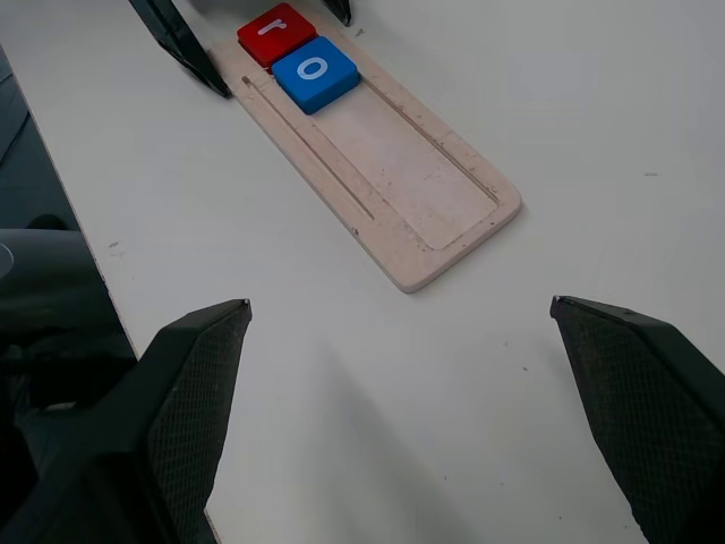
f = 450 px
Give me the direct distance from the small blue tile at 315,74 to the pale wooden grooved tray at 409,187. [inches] 3.1
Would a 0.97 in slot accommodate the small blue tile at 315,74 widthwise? No
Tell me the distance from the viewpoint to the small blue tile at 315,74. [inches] 8.6
